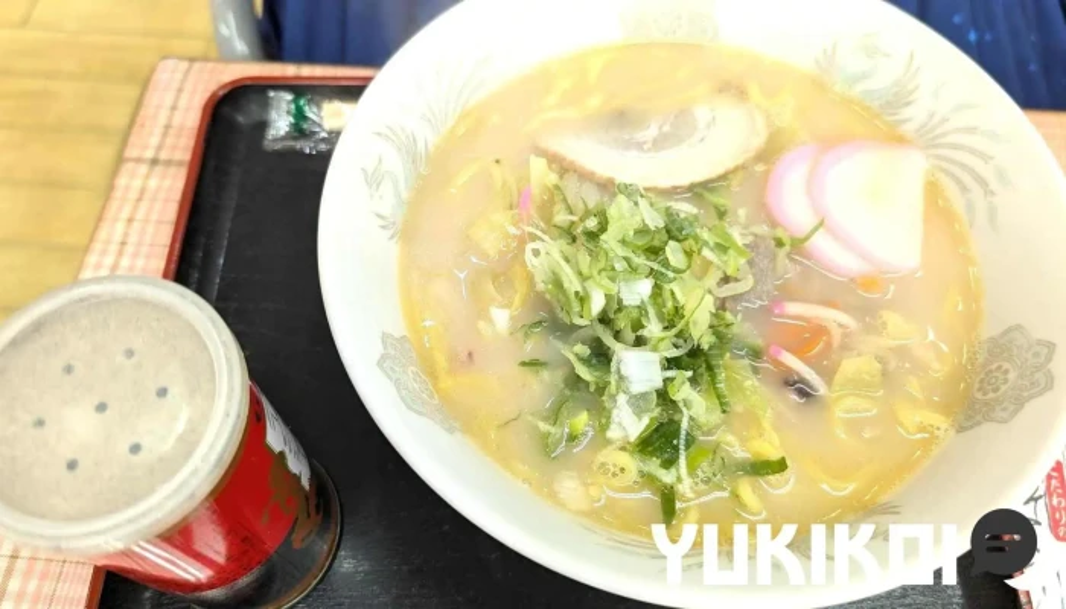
width of the shredded green vegetable (meters): 0.064
width of the plastic wrapper on tray (meters): 0.027
the plastic wrapper on tray distance to camera (meters): 0.380
